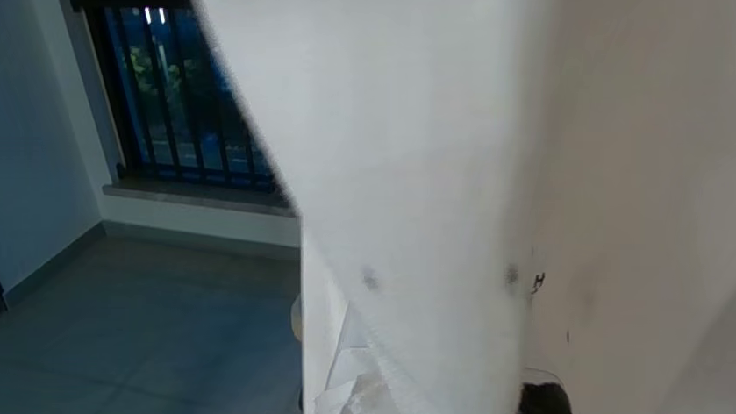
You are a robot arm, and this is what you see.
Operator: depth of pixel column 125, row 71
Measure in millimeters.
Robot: 2328 millimeters
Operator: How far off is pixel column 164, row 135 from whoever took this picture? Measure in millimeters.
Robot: 2446 millimeters
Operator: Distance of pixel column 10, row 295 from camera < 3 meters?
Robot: Yes
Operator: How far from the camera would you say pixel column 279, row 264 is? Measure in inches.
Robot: 91.8 inches
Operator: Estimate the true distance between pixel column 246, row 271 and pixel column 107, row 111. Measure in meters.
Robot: 0.916 meters
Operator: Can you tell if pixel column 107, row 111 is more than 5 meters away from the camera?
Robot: No
